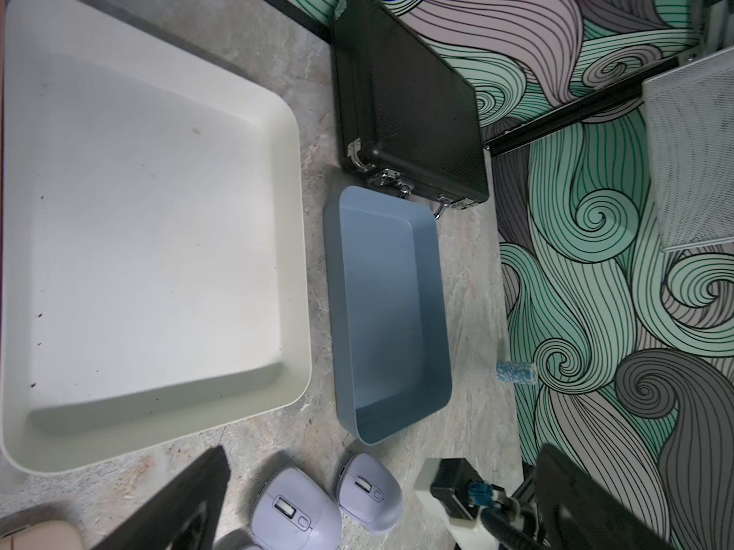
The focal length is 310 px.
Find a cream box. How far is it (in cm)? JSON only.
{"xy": [156, 239], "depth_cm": 24.2}
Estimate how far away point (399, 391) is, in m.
0.420
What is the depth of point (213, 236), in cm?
27.1
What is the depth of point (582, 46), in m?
0.517
